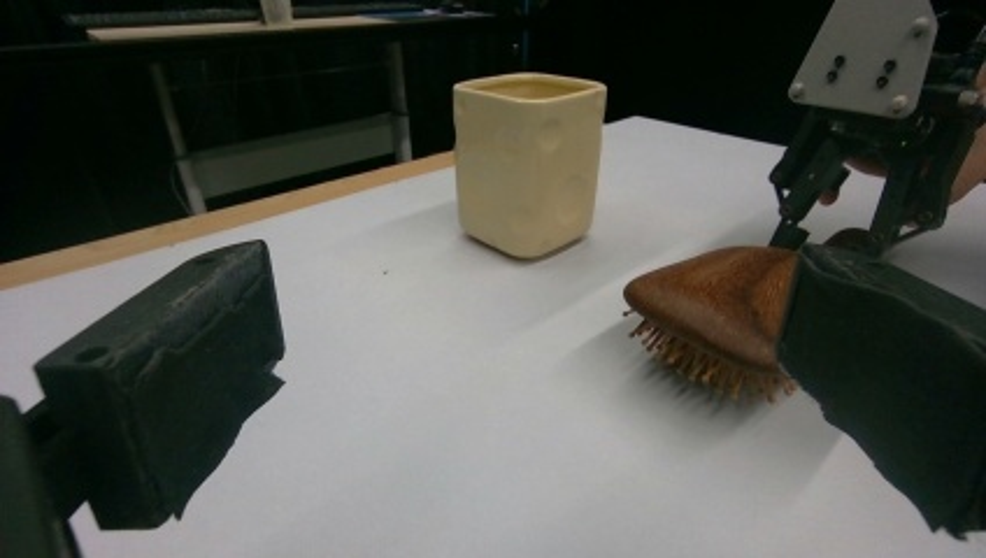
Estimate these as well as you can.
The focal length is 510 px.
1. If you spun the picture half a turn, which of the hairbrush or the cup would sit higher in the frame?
the hairbrush
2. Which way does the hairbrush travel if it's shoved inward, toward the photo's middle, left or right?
left
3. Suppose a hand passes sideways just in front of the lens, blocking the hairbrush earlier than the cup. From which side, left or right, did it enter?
right
